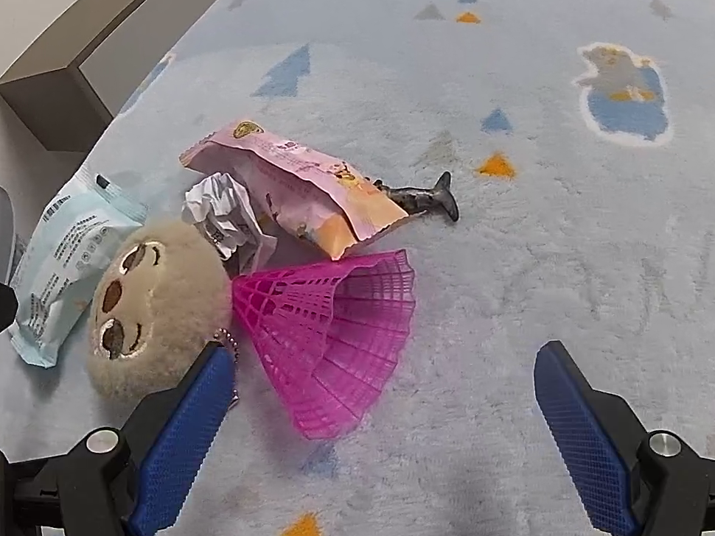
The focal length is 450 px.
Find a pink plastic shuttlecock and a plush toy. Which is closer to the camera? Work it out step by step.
Pink plastic shuttlecock: pixel (354, 318), depth ~ 16.9 cm
Plush toy: pixel (162, 298), depth ~ 14.3 cm
Comparison: 14.3 < 16.9
Closer to the camera: plush toy
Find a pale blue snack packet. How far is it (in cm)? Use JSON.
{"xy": [88, 219], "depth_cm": 18.7}
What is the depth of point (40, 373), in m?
0.182
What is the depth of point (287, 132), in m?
0.239
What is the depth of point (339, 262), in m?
0.145
